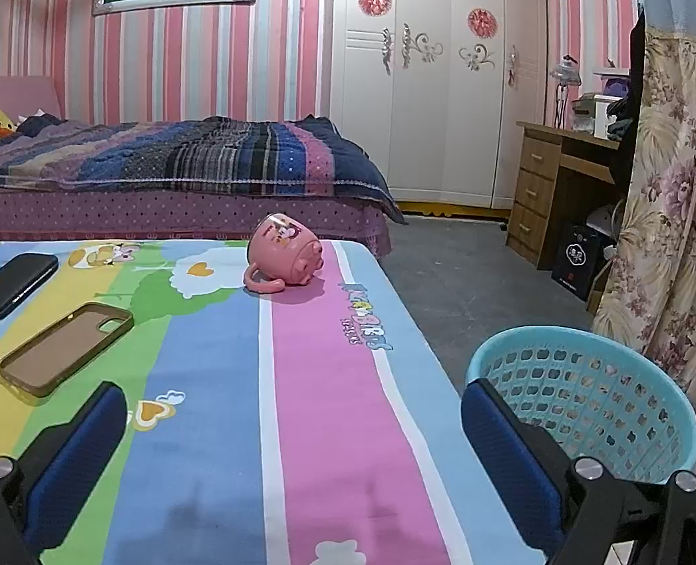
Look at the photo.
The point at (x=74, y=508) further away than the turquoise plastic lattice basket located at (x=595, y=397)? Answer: No
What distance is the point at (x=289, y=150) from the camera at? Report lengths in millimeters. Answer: 1279 millimeters
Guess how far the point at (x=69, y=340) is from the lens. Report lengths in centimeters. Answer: 33.5 centimeters
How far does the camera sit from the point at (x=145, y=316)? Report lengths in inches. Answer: 15.8 inches
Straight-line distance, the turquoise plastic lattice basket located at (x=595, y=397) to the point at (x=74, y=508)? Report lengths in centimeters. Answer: 50.4 centimeters
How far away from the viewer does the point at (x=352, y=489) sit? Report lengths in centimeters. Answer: 24.4 centimeters
